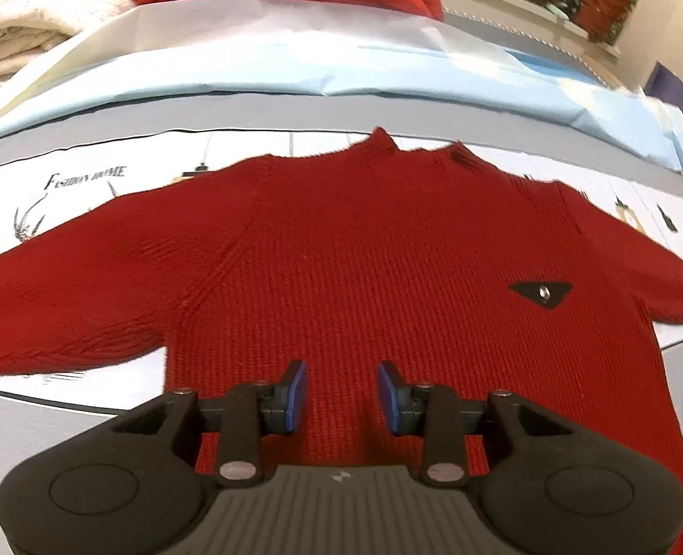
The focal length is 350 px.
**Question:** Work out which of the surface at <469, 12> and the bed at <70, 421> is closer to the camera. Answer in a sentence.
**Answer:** It looks like the bed at <70, 421> is nearer.

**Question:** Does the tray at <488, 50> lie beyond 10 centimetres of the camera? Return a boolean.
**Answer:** The camera can't see the tray from here.

